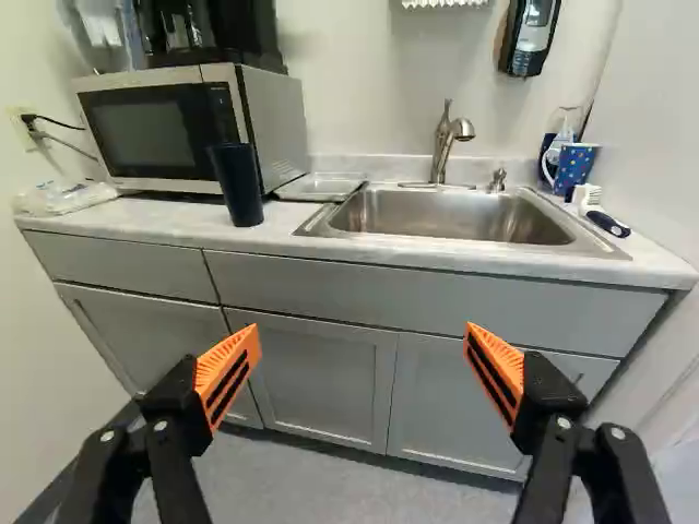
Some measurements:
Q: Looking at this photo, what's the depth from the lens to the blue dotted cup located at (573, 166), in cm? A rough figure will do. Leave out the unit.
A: 72
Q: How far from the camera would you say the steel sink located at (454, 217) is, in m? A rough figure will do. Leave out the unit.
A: 0.89
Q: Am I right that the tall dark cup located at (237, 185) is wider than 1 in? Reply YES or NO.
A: YES
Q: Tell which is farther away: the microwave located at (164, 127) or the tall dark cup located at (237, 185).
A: microwave
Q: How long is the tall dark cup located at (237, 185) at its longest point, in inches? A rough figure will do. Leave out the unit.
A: 7
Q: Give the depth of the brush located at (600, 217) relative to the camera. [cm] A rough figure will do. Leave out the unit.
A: 56
